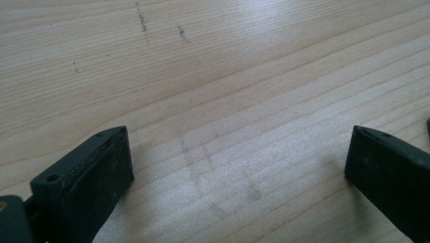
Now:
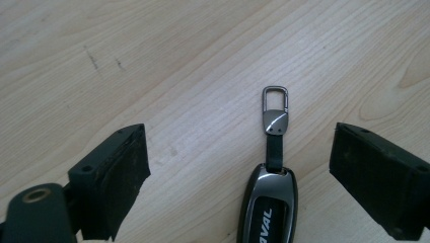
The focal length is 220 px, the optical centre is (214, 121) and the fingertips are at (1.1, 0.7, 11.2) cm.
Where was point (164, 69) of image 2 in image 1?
[254, 53]
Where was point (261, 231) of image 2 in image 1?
out of view
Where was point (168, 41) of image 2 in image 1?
[264, 21]
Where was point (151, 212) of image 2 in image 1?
out of view
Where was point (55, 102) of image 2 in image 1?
[58, 61]
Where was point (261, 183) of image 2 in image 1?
out of view
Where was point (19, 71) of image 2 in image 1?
[26, 11]
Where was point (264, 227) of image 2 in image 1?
out of view
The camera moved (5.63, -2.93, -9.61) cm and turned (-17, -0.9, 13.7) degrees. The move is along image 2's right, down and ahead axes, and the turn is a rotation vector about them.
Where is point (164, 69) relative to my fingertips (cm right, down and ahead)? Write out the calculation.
Same point in image 1: (254, 53)
Lens distortion: small
With the camera's turn undone = (254, 53) rotated by (17, 0.9, -13.7) degrees = (236, -38)
Parallax in y = -38 - 69 = -107 px
Pixels from centre = -38 - 121 = -159 px
Depth = (focal length * move down - pixels from centre * move ahead) / parallax = (220 * (-2.93) - (-159) * (-9.61)) / (-107) = (-644.6 - 1527.99) / (-107) = -2172.59 / (-107) = 20.3 cm
Right of the camera = (x - centre x) * depth / focal length = (164 - 214) * 20.3 / 220 = -4.6 cm
Down from the camera = (y - centre y) * depth / focal length = (69 - 121) * 20.3 / 220 = -4.8 cm
From the fingertips = (right, down, depth) - fingertips = (-4.6, -4.8, 20.3) - (1.1, 0.7, 11.2) = (-5.7, -5.5, 9.1) cm
Would the fingertips close on that exact spot? no
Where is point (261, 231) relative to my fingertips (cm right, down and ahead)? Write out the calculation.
Same point in image 1: out of view, so can't triangulate
Estimated depth: about 15.9 cm
Right of the camera = (x - centre x) * depth / focal length = (261 - 214) * 15.9 / 220 = 3.4 cm
Down from the camera = (y - centre y) * depth / focal length = (231 - 121) * 15.9 / 220 = 8.0 cm
From the fingertips = (right, down, depth) - fingertips = (3.4, 8.0, 15.9) - (1.1, 0.7, 11.2) = (2.3, 7.3, 4.7) cm
Would the fingertips close on that exact spot? no
